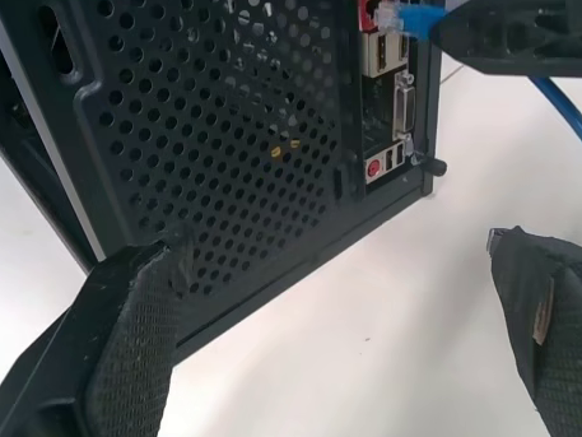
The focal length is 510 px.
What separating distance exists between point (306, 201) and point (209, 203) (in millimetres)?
54

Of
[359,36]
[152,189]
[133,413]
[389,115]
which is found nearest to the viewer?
[133,413]

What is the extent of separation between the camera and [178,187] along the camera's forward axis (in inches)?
7.50

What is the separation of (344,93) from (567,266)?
15.9cm

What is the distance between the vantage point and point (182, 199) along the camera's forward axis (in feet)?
0.625

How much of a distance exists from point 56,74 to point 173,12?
1.62 inches

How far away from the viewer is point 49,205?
326 millimetres

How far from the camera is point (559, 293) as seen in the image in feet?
0.247

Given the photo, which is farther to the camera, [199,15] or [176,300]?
[199,15]

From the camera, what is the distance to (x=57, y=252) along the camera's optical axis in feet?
0.986

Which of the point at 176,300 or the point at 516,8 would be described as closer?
the point at 176,300

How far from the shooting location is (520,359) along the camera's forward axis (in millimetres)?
88

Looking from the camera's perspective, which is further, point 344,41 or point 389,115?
point 389,115

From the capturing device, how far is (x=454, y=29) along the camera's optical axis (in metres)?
0.174

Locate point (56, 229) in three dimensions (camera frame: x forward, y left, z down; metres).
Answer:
(0.309, 0.144, 0.007)

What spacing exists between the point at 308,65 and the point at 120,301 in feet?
0.492

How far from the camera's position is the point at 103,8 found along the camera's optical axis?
0.147 metres

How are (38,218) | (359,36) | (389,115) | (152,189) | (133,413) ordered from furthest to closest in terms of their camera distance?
(38,218) > (389,115) > (359,36) > (152,189) > (133,413)

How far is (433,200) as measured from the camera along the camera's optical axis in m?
0.303

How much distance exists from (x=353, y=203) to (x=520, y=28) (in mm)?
130

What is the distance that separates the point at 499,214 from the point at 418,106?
0.081 meters

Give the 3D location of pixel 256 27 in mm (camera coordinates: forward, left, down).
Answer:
(179, 12, -69)

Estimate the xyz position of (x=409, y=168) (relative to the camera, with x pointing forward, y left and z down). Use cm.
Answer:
(28.5, -6.8, -2.8)
